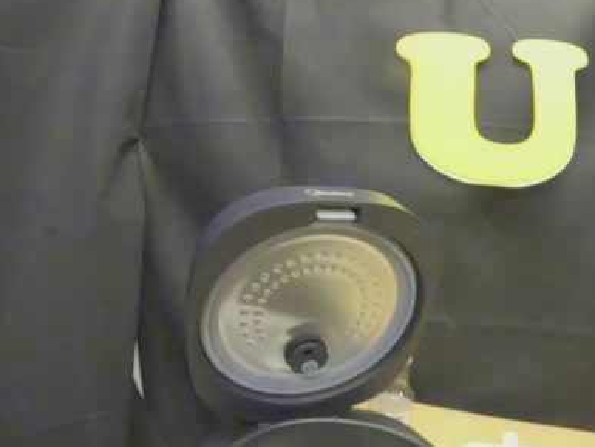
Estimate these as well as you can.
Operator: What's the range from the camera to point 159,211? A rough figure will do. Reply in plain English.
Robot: The z-distance from the camera to point 159,211 is 42 in.
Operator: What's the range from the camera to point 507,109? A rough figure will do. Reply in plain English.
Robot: The z-distance from the camera to point 507,109 is 34 in.
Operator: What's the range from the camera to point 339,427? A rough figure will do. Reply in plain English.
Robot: The z-distance from the camera to point 339,427 is 20 in.
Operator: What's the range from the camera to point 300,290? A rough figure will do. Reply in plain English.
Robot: The z-distance from the camera to point 300,290 is 19 in.
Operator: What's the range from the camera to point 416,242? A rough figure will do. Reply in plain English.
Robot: The z-distance from the camera to point 416,242 is 18 in.
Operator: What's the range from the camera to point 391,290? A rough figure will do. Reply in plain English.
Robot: The z-distance from the camera to point 391,290 is 19 in.
